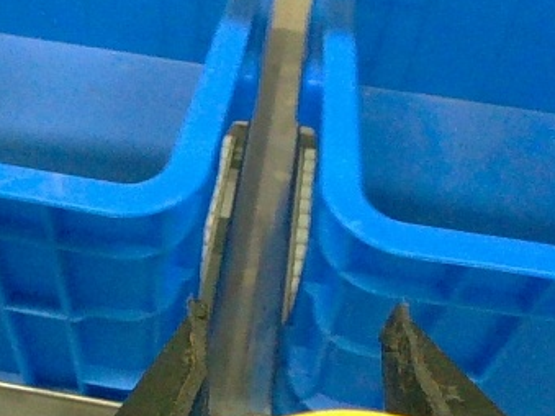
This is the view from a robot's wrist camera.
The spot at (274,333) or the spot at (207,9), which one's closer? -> the spot at (274,333)
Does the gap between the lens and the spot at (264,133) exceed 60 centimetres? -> nope
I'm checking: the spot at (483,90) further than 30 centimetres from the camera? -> yep
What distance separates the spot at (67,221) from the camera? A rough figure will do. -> 23 centimetres
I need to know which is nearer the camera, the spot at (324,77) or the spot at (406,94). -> the spot at (324,77)
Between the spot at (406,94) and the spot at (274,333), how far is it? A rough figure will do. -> 27 centimetres
